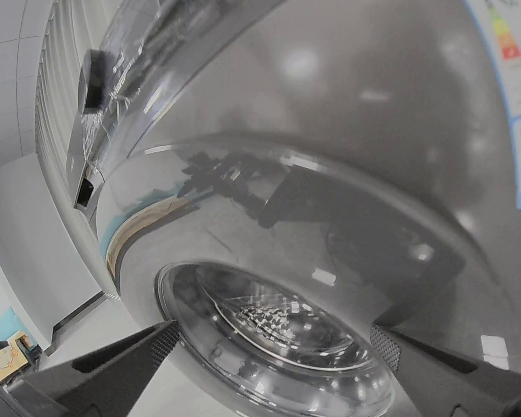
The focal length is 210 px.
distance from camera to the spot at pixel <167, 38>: 3 inches
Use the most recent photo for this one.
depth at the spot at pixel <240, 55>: 3 inches
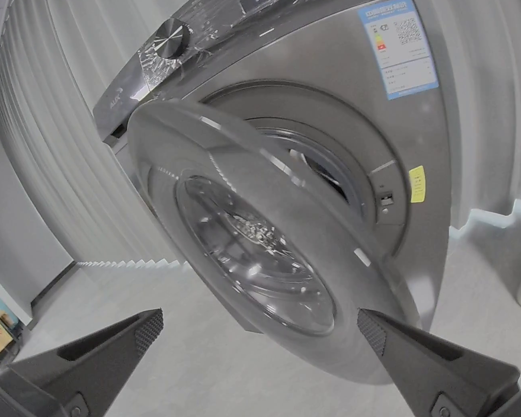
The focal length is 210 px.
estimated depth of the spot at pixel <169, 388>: 23 inches
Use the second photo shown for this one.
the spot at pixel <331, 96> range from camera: 9 inches
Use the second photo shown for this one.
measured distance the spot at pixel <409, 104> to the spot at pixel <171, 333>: 44 inches
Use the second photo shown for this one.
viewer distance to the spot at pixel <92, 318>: 47 inches
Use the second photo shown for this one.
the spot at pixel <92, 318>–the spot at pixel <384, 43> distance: 79 inches
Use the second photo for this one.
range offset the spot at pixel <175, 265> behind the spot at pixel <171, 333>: 22 inches
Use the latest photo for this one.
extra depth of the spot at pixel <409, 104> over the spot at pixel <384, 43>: 1 inch
